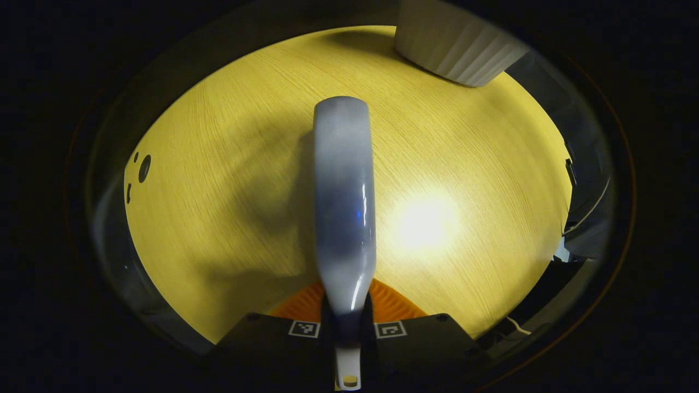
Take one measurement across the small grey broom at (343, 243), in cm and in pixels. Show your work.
Physical span ≈ 3.5 cm
Edges: (315, 244), (375, 243)
Span in the image = sqrt((375 - 315)^2 + (244 - 243)^2) = 60 px
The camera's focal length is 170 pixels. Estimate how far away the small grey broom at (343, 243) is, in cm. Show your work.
Depth = focal length * physical span / span in the image = 170 * 3.5 / 60 = 9.9 cm
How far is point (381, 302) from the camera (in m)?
0.092
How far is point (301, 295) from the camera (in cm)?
9.9
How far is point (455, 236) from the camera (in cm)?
14.1
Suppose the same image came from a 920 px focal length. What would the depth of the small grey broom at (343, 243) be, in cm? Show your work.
Depth = focal length * physical span / span in the image = 920 * 3.5 / 60 = 53.7 cm
